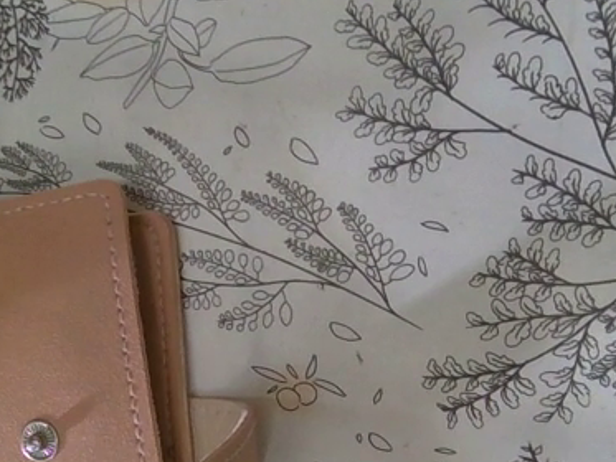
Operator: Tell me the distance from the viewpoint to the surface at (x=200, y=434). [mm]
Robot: 136 mm
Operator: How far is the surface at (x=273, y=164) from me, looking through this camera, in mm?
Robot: 131 mm
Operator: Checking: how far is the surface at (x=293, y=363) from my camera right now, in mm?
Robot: 133 mm
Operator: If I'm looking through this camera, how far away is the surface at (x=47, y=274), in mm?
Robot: 132 mm
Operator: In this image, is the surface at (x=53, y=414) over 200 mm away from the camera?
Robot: No
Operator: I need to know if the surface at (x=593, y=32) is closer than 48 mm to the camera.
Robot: No
